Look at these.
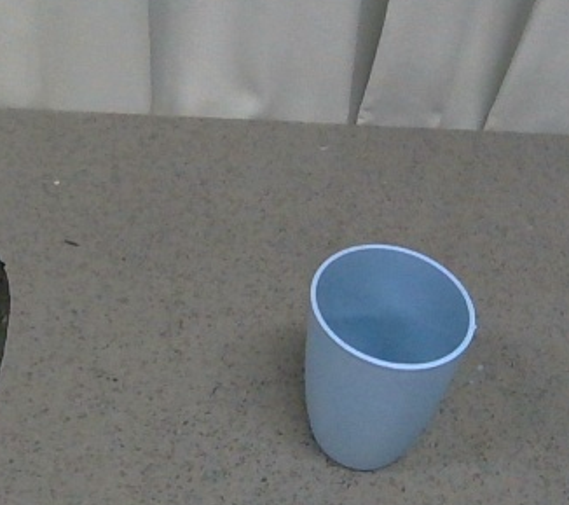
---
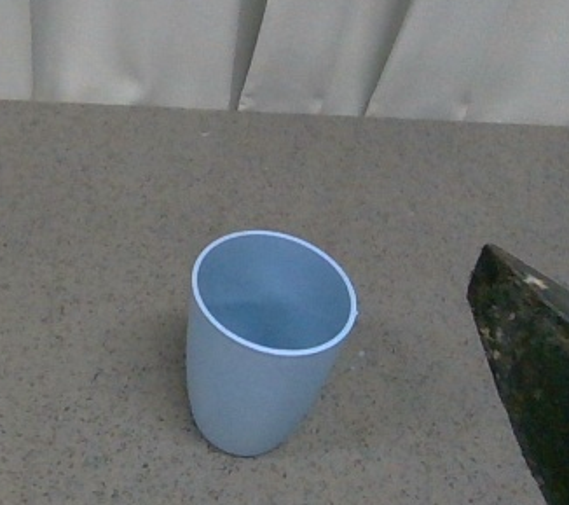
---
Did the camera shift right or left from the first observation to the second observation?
Right.
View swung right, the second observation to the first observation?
No.
